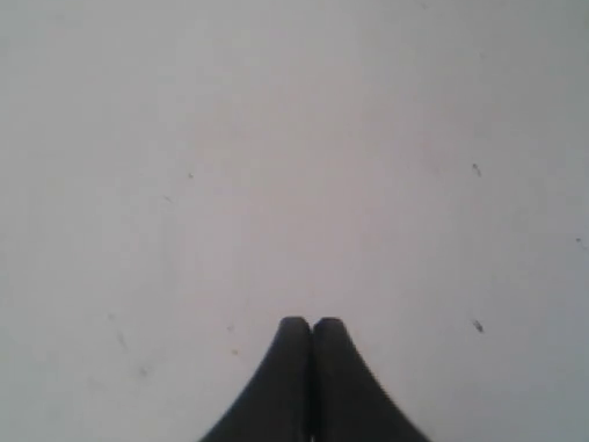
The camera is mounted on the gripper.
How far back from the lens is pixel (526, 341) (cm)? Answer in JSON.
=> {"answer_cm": 20.5}
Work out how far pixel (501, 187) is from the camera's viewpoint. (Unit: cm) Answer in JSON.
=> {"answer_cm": 24.7}
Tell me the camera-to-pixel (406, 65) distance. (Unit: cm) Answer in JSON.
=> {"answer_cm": 30.2}
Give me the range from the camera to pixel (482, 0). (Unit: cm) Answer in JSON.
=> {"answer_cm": 32.6}
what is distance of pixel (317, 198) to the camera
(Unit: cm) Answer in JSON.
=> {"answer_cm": 25.6}
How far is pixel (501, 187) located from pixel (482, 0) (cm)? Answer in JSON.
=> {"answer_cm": 13.8}
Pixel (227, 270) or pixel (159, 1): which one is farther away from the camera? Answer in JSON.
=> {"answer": "pixel (159, 1)"}
